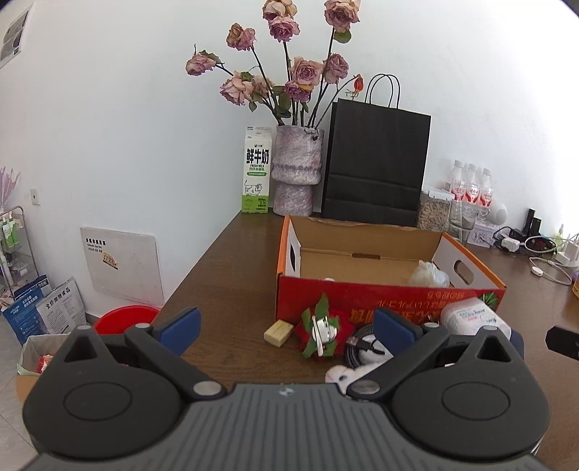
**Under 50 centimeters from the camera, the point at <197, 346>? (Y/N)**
Y

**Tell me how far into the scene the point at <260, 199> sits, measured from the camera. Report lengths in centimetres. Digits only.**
73.0

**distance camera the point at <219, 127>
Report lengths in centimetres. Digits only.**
75.4

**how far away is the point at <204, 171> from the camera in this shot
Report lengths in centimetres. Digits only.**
81.1

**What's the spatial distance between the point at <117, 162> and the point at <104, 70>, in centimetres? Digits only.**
38.1

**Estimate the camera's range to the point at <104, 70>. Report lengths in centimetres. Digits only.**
67.8

